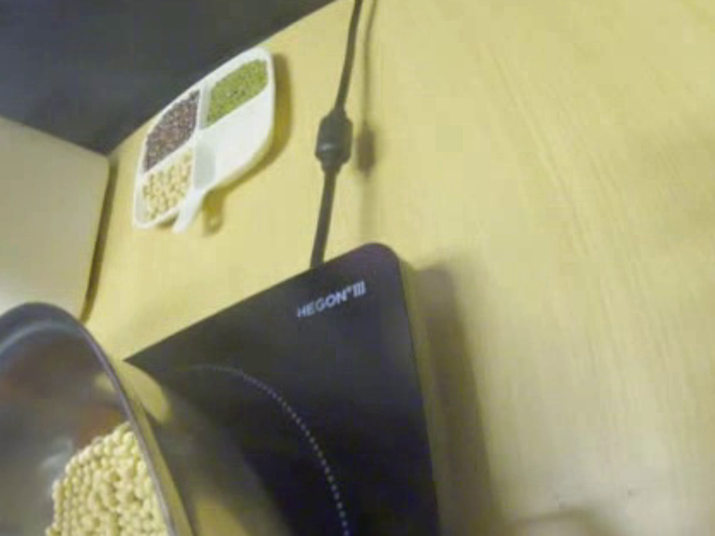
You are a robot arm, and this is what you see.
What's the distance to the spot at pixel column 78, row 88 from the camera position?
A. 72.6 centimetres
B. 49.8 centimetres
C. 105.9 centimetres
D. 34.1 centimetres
B
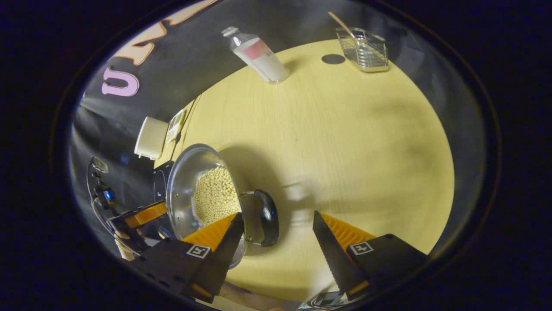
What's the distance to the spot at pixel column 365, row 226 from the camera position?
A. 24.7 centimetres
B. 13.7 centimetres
B
